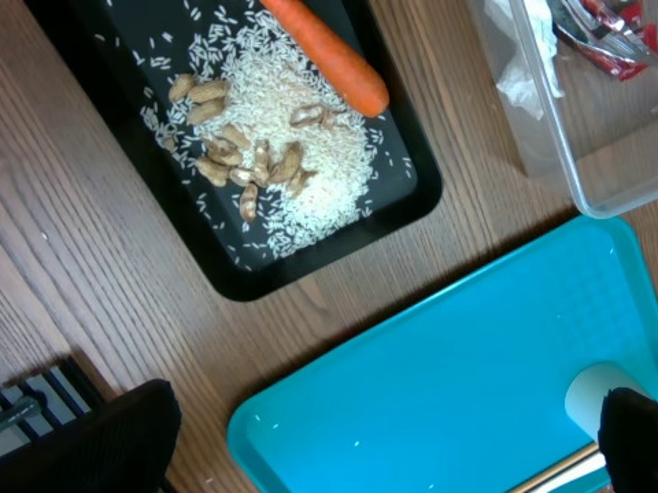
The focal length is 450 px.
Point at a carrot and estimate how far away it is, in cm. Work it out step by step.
Location: (354, 77)
Endpoints: (315, 63), (340, 38)
Span in pixels = sqrt((340 - 315)^2 + (63 - 38)^2) = 35 px
True span: about 2.4 cm
Depth = focal length * true span / span in pixels = 450 * 2.4 / 35 = 30.9 cm
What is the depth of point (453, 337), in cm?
41.1
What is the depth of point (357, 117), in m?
0.337
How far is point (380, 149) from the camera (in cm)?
35.0
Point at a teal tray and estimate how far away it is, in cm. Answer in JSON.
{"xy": [421, 411], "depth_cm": 42.9}
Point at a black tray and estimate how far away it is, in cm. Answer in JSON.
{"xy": [244, 271], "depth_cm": 35.9}
